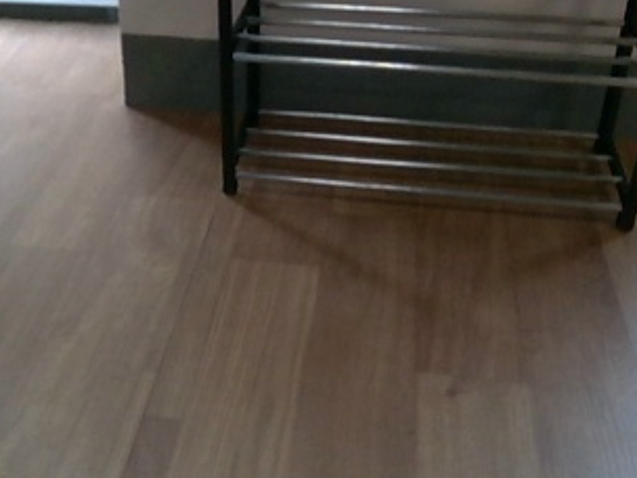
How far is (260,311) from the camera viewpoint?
888 mm

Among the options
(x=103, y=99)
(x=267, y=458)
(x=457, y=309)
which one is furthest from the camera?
(x=103, y=99)

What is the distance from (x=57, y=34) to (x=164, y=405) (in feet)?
3.04

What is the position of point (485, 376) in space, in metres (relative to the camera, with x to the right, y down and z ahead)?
(0.158, 0.131, 0.828)

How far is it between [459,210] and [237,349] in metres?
0.36

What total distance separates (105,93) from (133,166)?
23.6 cm

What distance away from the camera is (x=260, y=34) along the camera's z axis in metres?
1.13

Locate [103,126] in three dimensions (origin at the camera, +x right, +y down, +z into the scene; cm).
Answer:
(-31.5, -16.4, 119.2)

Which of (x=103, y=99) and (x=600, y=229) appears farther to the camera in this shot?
(x=103, y=99)

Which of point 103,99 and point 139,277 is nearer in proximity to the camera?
point 139,277

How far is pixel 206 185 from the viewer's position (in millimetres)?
1076

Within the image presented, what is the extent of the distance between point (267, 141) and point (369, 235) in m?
0.26

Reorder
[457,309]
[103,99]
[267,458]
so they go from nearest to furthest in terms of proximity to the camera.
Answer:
1. [267,458]
2. [457,309]
3. [103,99]

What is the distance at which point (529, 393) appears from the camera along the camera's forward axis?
813 mm

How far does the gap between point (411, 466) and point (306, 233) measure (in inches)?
13.69

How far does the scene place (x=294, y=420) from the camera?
0.77 m

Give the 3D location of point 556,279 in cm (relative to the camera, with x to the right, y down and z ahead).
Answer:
(26.0, 4.4, 95.0)

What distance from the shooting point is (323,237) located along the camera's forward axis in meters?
1.00

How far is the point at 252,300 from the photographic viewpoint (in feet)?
2.95

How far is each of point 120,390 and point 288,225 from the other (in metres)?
0.32

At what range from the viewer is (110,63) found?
1.37 m

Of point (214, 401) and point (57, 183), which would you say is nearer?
point (214, 401)

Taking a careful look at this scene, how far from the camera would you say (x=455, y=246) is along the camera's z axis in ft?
3.27
